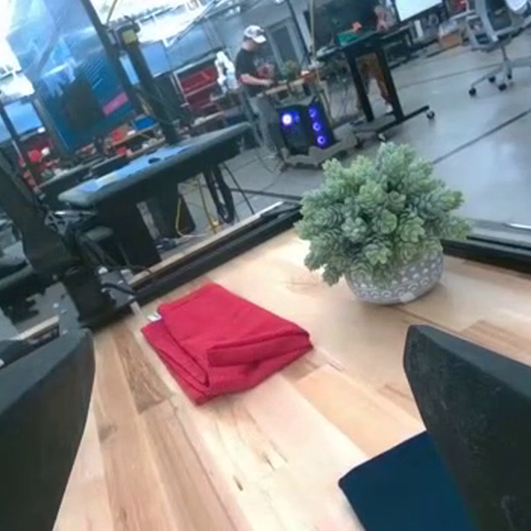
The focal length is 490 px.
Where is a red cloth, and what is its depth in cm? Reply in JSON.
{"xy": [217, 348], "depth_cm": 46.9}
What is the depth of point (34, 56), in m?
1.36
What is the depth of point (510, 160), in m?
2.94
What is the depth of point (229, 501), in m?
0.34
